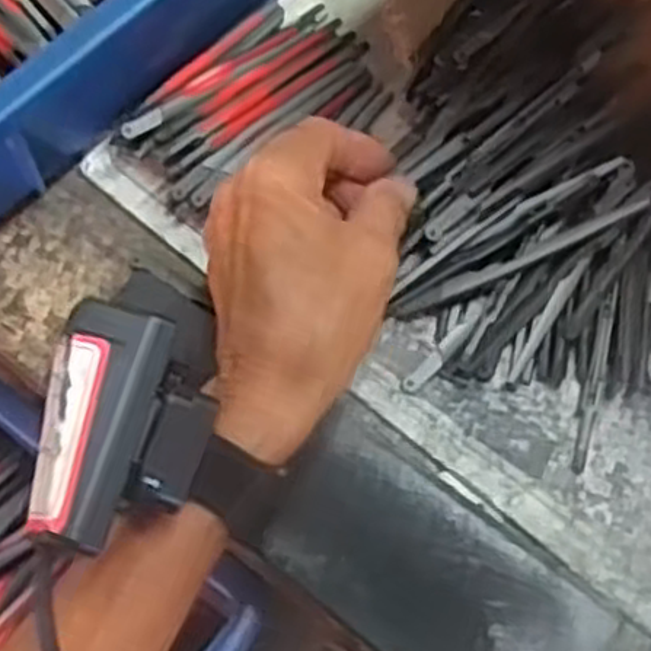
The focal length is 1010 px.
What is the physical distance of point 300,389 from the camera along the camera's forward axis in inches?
12.45

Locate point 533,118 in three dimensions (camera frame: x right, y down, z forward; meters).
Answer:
(0.083, -0.084, 0.402)

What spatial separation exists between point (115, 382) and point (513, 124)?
20.1 cm

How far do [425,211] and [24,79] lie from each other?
160 millimetres

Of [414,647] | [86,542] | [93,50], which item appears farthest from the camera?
[93,50]

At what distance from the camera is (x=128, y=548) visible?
296 millimetres

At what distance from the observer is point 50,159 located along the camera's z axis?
41.7 centimetres

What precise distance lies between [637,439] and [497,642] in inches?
3.67

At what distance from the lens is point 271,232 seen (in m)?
0.32

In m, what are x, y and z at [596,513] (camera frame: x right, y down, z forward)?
(0.095, 0.064, 0.371)

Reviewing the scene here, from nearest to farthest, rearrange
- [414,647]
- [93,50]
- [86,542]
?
[86,542], [414,647], [93,50]

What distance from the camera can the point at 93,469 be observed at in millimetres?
281

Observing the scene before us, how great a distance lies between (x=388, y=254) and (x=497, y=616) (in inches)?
4.87

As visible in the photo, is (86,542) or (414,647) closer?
(86,542)

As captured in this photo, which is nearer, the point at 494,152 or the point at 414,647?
the point at 414,647

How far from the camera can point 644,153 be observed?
1.313ft

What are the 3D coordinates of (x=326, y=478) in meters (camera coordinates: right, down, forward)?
(0.000, 0.052, 0.363)

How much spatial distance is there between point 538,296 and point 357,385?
77mm

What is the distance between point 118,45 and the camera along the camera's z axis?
397mm

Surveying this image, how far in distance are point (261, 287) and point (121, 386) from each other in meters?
0.06

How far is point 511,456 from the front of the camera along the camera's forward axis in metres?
0.38

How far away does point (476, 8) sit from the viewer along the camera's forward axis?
435 millimetres
